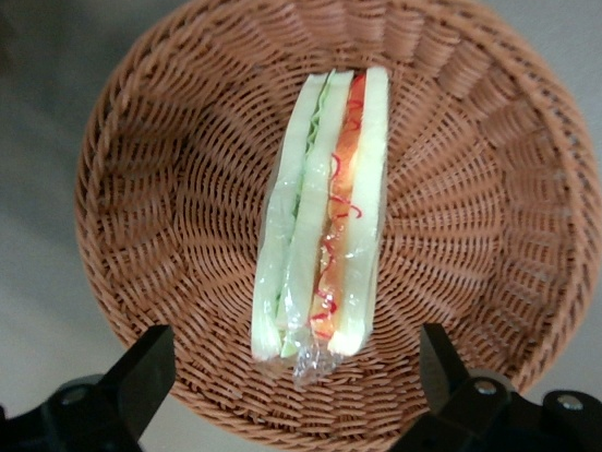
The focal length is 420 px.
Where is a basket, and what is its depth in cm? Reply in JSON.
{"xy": [493, 239], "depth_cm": 27.0}
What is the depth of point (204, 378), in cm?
27.9
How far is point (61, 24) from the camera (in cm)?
26.2
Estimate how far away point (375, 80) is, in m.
0.221
